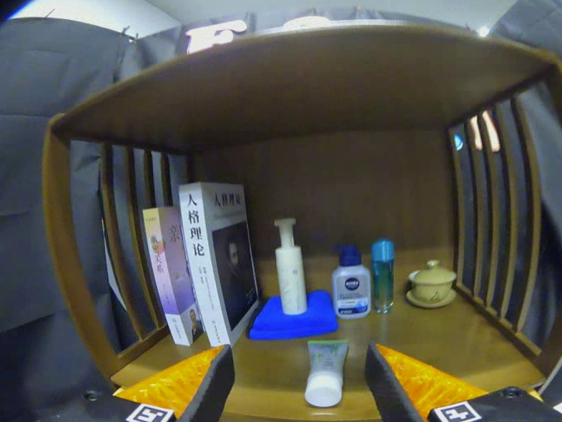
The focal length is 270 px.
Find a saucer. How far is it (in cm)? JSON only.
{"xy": [450, 298], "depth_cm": 41.3}
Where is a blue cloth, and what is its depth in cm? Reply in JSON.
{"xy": [313, 323], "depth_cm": 38.9}
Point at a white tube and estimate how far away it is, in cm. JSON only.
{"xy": [327, 352], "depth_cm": 28.5}
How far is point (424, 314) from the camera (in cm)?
40.9
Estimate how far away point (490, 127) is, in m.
0.29
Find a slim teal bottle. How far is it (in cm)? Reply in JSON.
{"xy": [383, 245], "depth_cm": 40.8}
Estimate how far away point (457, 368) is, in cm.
25.0
